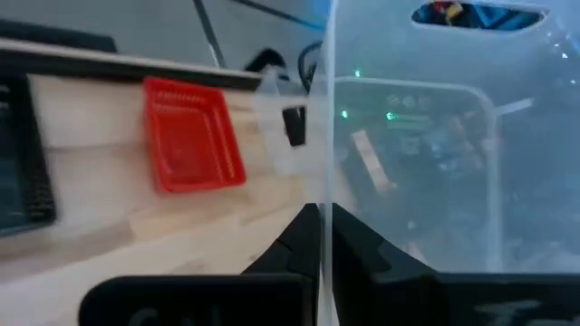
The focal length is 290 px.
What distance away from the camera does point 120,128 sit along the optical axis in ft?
1.278

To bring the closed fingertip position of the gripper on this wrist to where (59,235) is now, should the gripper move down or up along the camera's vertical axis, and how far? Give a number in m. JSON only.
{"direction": "down", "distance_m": 0.054}

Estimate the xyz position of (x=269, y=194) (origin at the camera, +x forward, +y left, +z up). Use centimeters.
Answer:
(52.2, 4.1, -5.0)

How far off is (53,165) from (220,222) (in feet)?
0.696

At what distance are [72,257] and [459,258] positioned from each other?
36.1 cm

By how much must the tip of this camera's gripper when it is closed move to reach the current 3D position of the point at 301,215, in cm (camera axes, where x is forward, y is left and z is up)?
(-1.5, 0.7, 0.3)

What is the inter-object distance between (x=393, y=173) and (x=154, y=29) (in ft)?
5.699

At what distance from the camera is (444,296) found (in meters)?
0.036

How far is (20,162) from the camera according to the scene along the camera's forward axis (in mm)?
296

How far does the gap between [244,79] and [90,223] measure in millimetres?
372

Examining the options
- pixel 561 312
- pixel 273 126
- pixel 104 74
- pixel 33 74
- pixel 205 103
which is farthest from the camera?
pixel 273 126

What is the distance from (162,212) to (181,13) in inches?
68.42

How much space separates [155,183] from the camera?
39.3 centimetres

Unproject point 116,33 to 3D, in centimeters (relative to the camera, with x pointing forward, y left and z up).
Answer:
(139.8, 84.9, 64.1)

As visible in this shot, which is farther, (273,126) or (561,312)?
(273,126)

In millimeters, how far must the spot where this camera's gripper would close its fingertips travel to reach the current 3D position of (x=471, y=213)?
147

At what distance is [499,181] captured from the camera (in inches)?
8.00

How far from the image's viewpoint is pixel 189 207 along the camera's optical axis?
413 mm

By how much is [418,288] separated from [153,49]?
5.729 ft

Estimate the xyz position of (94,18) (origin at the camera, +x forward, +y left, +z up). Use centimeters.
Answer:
(135.6, 92.6, 69.0)

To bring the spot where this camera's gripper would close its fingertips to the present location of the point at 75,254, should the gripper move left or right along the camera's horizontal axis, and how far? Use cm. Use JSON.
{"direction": "left", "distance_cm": 24.0}

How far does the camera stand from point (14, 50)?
334 mm

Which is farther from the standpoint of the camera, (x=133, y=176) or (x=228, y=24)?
(x=228, y=24)

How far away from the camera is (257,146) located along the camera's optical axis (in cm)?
54.7

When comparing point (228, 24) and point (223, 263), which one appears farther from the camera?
point (228, 24)

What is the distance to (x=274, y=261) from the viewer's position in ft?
0.210

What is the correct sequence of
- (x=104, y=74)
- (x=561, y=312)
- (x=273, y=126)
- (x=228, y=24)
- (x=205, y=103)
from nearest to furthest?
(x=561, y=312) < (x=104, y=74) < (x=205, y=103) < (x=273, y=126) < (x=228, y=24)
